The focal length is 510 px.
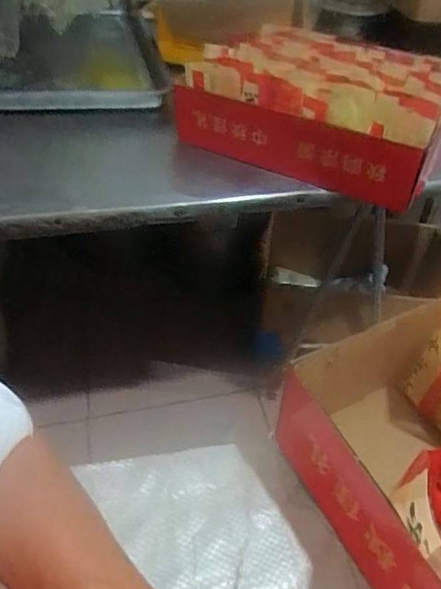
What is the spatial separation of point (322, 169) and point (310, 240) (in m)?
0.585

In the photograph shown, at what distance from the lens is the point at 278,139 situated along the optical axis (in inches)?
30.51

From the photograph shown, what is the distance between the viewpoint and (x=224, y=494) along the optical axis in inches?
16.60

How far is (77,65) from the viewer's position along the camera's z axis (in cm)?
126.3

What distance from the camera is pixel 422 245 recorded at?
4.168 feet

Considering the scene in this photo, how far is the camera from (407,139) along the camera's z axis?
67.8 cm

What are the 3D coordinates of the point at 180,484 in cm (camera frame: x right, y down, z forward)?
(-3.2, 15.2, 42.8)

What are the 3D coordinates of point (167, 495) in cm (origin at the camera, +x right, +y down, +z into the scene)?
(-4.1, 15.9, 42.1)

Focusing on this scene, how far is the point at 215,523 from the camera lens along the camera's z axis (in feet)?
1.319

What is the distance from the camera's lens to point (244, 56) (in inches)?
32.88

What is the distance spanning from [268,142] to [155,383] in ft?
2.431

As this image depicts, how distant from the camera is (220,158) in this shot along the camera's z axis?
2.823 ft

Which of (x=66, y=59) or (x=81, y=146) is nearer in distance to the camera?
(x=81, y=146)

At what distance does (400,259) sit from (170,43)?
768 mm

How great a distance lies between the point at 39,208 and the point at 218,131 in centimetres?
31.6

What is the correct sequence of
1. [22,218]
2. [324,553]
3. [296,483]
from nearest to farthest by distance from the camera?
[324,553]
[296,483]
[22,218]

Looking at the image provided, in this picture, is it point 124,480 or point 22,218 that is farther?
point 22,218

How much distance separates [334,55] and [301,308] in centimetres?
57.2

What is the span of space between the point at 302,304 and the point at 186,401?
0.368 meters

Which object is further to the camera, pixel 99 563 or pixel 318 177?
pixel 318 177

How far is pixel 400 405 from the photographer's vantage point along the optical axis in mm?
479

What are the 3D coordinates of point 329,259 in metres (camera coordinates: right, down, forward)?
(0.295, -0.095, 1.380)

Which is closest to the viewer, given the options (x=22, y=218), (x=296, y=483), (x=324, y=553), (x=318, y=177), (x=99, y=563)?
(x=99, y=563)
